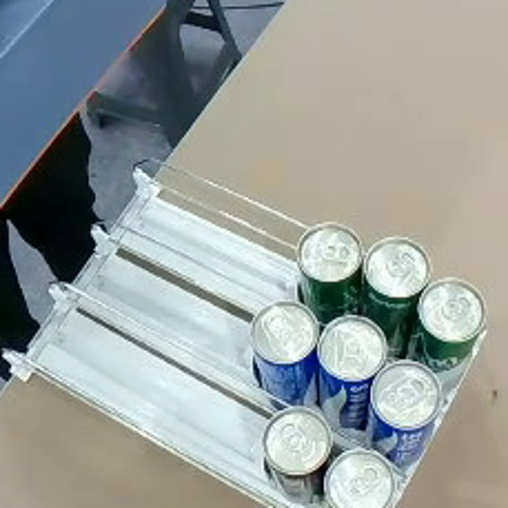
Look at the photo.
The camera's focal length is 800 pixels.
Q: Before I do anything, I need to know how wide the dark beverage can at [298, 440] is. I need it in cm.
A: about 4.7 centimetres
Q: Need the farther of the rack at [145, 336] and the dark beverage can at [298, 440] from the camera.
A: the rack
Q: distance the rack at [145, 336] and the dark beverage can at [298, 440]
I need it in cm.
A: about 23.1 centimetres
